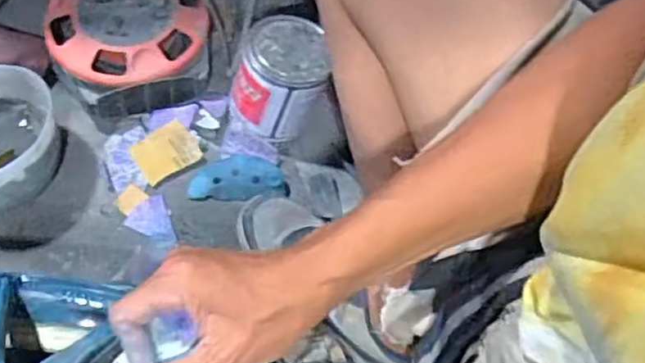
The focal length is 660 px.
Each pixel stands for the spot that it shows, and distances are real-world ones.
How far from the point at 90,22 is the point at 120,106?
0.350 feet

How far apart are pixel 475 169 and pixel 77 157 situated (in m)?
0.516

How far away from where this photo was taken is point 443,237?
0.405 meters

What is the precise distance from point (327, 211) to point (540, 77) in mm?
412

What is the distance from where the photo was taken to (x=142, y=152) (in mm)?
772

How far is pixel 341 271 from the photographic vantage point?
392 millimetres

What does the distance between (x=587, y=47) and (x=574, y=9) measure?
0.336ft

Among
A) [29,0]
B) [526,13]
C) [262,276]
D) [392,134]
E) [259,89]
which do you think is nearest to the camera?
[262,276]

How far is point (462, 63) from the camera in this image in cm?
48.8

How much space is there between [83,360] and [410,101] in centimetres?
30.2

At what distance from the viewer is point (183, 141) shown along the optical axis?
78.2 cm

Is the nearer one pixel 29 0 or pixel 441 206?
pixel 441 206

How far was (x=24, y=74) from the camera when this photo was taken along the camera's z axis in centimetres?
69.3

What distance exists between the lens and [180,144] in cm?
78.3

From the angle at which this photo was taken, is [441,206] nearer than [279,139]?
Yes

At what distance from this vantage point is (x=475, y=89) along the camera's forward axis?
490mm

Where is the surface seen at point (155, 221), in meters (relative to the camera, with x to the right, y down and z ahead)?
(-0.192, 0.046, 0.734)

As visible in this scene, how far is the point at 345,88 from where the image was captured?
1.850ft

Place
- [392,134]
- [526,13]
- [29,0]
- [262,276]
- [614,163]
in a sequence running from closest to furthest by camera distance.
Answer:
[614,163], [262,276], [526,13], [392,134], [29,0]

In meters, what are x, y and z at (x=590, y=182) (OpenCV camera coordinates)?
(0.114, -0.001, 0.324)

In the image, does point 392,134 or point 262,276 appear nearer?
point 262,276

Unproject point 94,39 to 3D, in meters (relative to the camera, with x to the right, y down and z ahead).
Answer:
(-0.264, -0.165, 0.726)

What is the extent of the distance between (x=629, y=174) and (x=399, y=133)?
0.256 metres
